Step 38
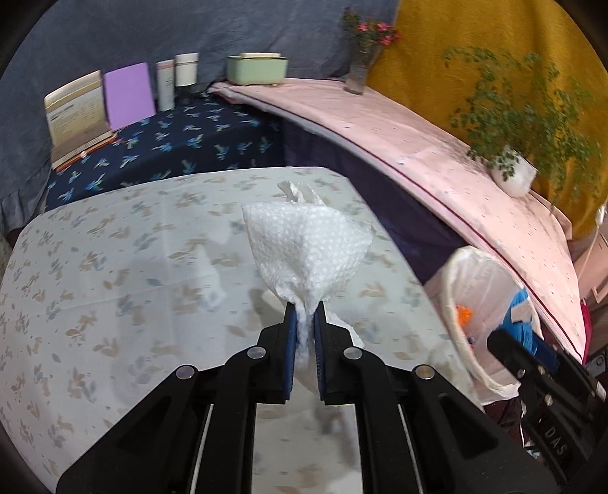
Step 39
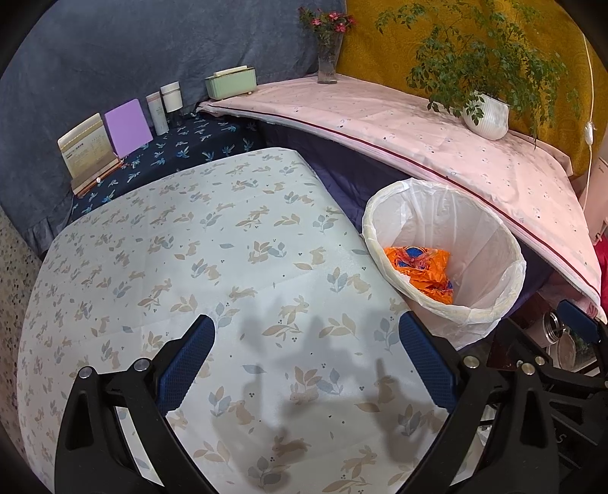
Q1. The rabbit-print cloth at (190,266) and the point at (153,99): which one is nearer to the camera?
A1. The rabbit-print cloth at (190,266)

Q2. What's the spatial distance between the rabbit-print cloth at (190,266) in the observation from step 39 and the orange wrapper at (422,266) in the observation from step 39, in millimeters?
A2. ~401mm

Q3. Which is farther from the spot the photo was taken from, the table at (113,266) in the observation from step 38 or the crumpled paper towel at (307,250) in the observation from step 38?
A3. The table

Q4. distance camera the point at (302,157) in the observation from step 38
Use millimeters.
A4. ~735mm

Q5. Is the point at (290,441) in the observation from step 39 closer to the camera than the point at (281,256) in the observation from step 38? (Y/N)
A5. N

